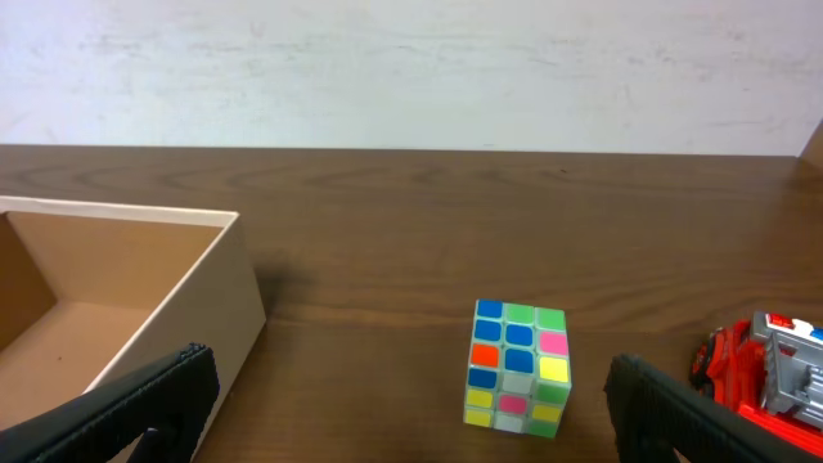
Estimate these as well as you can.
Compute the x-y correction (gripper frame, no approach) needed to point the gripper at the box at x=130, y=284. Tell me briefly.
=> Shift 21.4cm left and 10.0cm down.
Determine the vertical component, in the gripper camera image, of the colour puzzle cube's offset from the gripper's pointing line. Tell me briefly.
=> Should be 10.1cm down.
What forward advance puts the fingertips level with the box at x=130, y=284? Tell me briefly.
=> Around 19.9cm forward.
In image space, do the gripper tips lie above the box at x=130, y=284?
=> No.
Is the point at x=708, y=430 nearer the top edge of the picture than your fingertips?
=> No.
